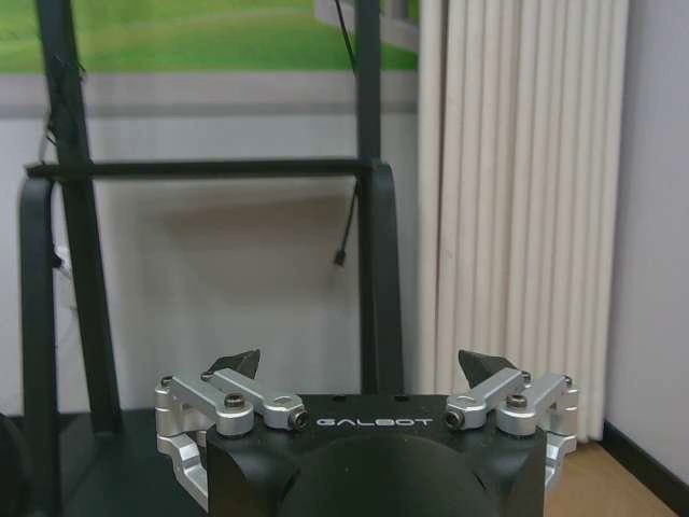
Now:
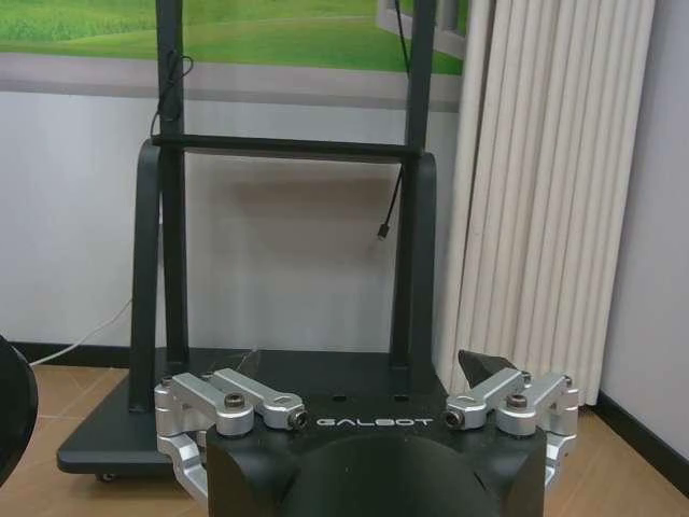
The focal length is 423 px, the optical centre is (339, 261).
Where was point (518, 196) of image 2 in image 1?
[493, 207]
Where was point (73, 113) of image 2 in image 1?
out of view
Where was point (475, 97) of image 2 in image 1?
[434, 94]
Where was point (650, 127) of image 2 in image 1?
[636, 117]
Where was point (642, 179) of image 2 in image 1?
[631, 177]
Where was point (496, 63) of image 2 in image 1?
[455, 52]
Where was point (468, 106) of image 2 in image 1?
[427, 105]
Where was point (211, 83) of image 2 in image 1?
[123, 97]
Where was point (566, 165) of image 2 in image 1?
[545, 167]
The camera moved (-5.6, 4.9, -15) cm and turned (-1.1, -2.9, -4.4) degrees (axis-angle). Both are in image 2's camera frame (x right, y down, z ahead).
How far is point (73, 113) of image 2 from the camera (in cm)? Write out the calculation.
Same point in image 1: out of view, so can't triangulate
Depth ≈ 100.1 cm
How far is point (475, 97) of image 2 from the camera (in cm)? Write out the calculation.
Same point in image 1: (434, 94)
Lens distortion: small
Without the rotation = (434, 94) rotated by (1.1, 2.9, 4.4) degrees = (471, 91)
Disparity in y = 91 − 97 = -6 px, too small to triangulate
Depth ≈ 87.2 cm
